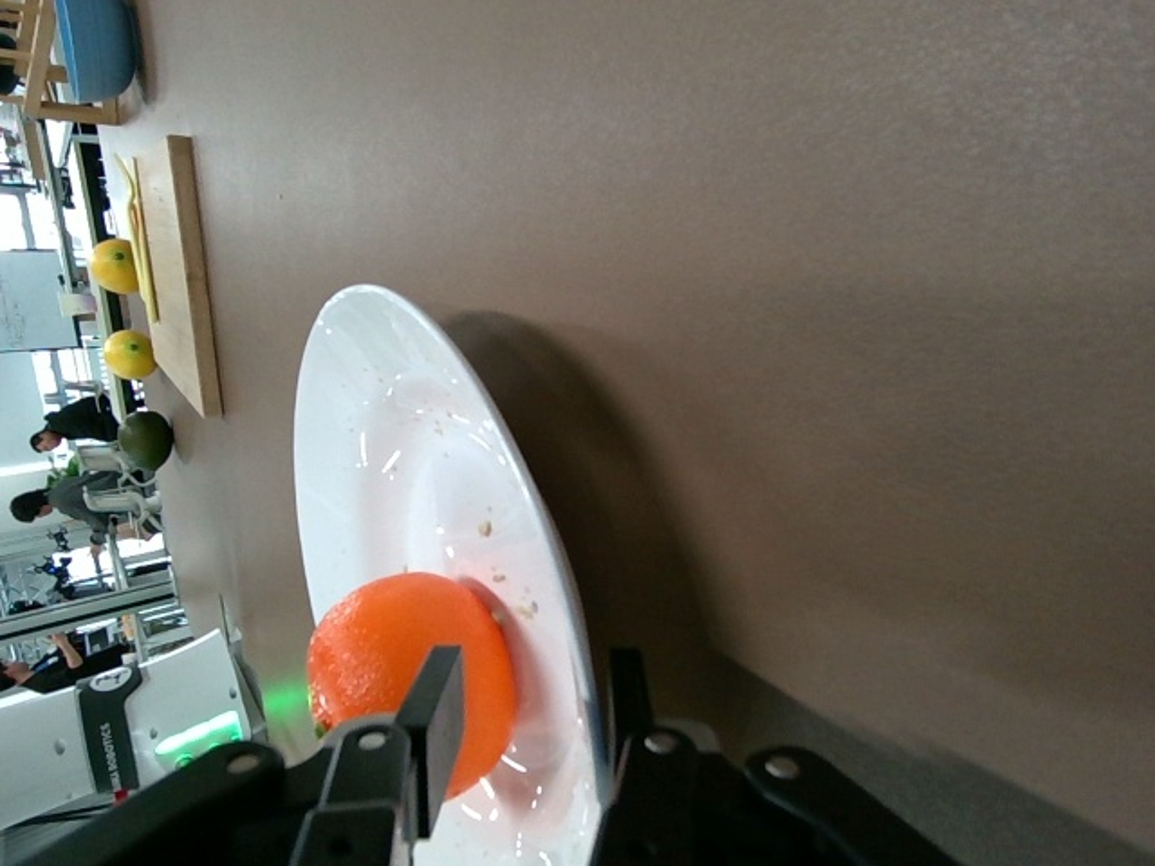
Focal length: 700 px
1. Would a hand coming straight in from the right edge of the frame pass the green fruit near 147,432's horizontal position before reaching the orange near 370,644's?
No
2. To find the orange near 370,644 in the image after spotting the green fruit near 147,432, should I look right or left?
Right
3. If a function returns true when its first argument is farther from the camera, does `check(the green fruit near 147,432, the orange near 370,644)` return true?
Yes
